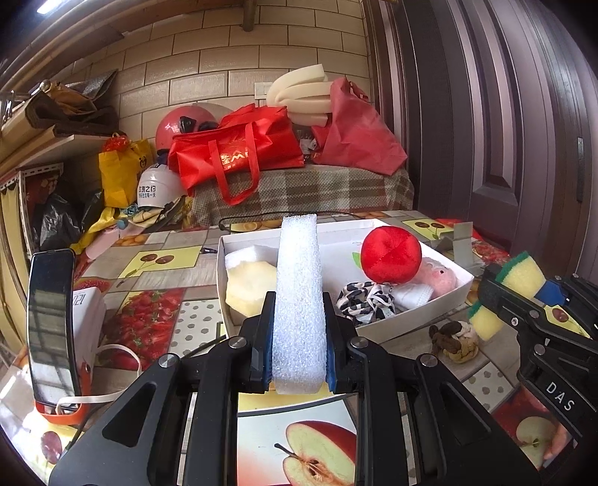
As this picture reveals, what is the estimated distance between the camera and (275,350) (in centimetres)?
8.1

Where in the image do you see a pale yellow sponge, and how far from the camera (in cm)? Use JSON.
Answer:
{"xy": [249, 286], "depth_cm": 20.6}

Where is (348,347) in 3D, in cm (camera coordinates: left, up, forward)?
(-1.9, -3.7, 7.7)

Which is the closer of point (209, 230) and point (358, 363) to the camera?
point (358, 363)

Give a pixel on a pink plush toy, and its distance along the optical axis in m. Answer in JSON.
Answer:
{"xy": [439, 279], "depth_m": 0.241}

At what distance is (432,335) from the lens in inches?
7.70

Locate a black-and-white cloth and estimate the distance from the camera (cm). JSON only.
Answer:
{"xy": [364, 299], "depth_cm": 22.5}

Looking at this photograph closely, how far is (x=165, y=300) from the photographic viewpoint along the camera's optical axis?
0.27 meters

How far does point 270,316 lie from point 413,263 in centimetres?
16.8

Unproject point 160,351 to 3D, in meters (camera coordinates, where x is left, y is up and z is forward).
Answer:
(0.140, -0.110, 0.188)

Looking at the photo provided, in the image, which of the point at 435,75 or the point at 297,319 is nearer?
the point at 297,319

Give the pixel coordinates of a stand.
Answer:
[80,414]

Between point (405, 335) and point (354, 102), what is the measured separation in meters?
0.67

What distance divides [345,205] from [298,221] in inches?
23.80

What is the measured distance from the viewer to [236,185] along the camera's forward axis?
62.8 cm

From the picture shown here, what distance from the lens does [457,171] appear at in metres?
0.69

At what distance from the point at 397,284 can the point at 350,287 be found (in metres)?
0.05

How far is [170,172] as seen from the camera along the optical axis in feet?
2.23

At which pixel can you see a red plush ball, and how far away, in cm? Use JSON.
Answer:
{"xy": [391, 254], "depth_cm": 20.9}

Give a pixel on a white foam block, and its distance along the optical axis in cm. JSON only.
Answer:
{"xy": [298, 299], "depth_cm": 9.5}

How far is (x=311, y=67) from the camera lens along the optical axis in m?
0.58

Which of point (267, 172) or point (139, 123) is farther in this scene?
point (139, 123)

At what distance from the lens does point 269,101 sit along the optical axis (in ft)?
2.20
